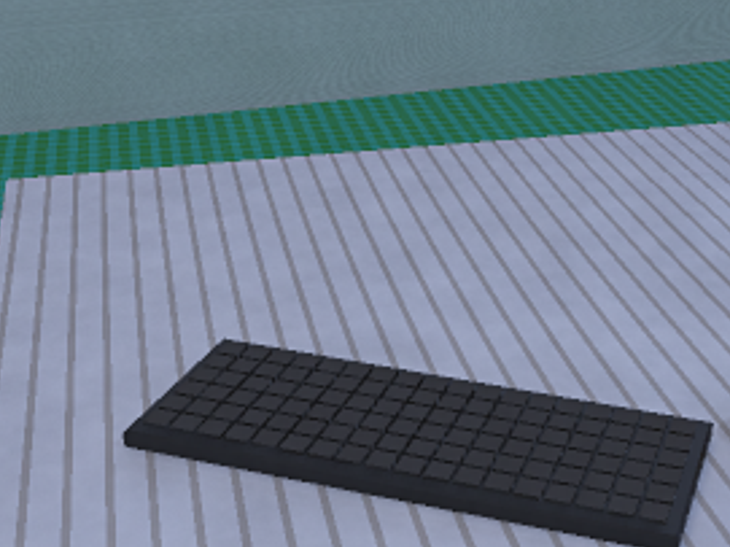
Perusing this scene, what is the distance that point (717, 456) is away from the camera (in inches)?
29.46

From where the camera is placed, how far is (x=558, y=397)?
797 millimetres

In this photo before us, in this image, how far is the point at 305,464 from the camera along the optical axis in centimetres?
74.2

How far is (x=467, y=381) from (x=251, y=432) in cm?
15.2

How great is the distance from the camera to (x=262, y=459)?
2.466 feet

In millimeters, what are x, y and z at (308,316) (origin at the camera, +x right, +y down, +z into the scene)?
(-43, 34, 947)

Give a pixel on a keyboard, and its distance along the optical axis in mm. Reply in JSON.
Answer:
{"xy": [435, 443], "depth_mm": 750}

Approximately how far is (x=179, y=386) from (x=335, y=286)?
19.9 cm

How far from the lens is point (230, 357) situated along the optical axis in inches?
33.86

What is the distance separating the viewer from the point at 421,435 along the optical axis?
2.489 feet

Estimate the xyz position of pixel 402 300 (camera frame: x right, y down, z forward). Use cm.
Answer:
(3.0, 2.2, 96.6)

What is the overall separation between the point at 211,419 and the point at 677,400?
315 mm

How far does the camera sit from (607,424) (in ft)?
2.507

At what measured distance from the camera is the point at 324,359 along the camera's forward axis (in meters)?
0.851
